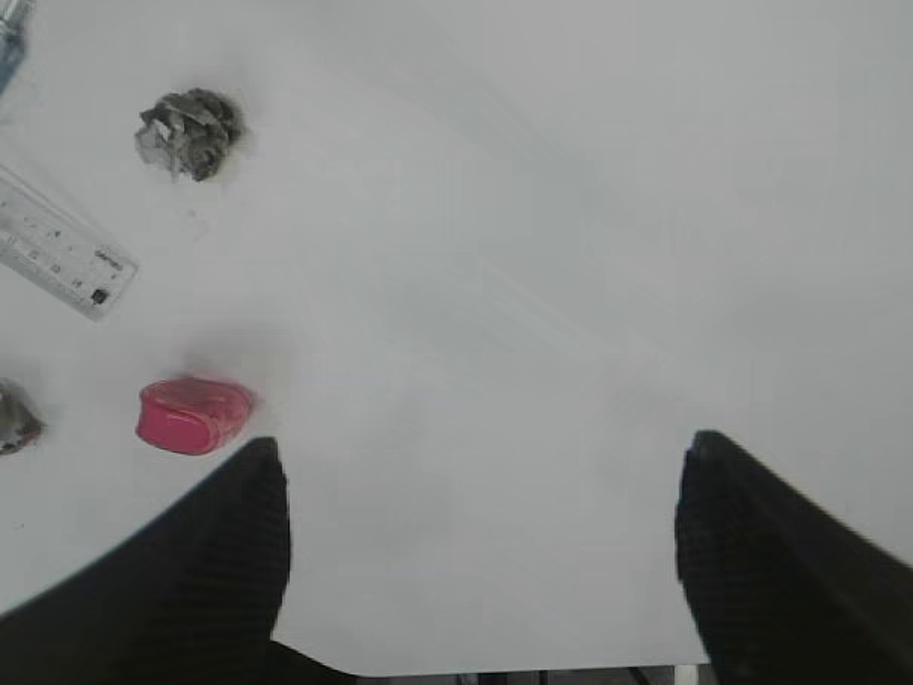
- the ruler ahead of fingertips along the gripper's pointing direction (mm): 196
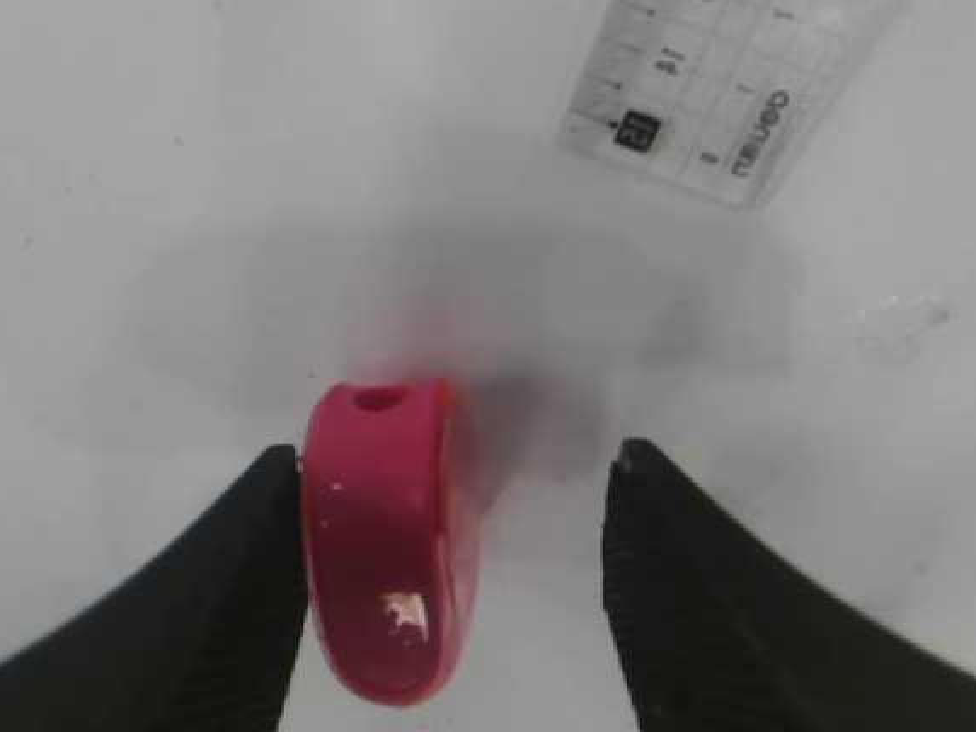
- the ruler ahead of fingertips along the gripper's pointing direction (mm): 14
